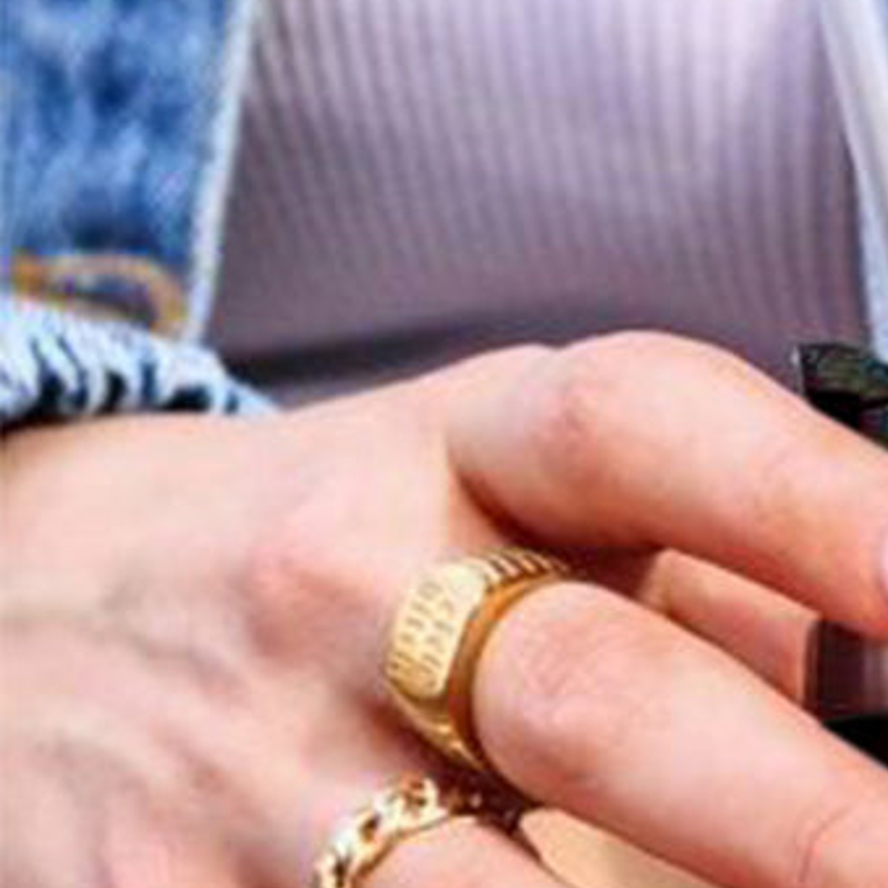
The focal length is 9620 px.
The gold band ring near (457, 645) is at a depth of 0.84m.
